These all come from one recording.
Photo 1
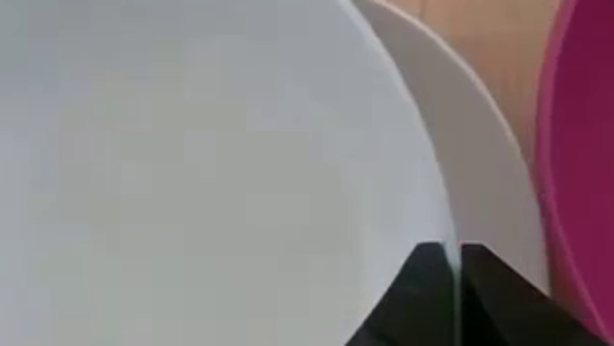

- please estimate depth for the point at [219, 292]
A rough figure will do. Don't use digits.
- fourteen centimetres
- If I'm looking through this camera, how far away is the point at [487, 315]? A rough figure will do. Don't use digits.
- eight centimetres
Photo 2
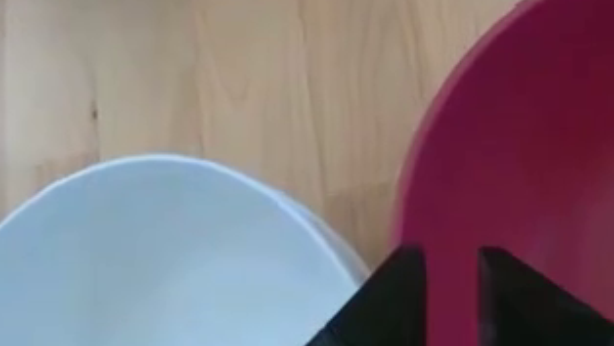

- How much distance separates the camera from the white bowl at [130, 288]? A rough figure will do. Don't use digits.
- twenty-two centimetres
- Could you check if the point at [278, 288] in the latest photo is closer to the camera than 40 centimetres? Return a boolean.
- true
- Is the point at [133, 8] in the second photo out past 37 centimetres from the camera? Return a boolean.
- false
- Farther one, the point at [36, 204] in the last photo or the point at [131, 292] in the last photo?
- the point at [131, 292] in the last photo
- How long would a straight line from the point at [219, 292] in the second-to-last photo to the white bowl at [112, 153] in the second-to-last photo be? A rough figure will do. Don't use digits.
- four centimetres
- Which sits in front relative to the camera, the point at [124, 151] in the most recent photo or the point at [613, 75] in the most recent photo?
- the point at [613, 75] in the most recent photo
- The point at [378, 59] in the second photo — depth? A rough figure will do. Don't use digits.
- twenty-four centimetres
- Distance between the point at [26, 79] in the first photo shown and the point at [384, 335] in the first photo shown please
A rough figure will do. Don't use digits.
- eleven centimetres
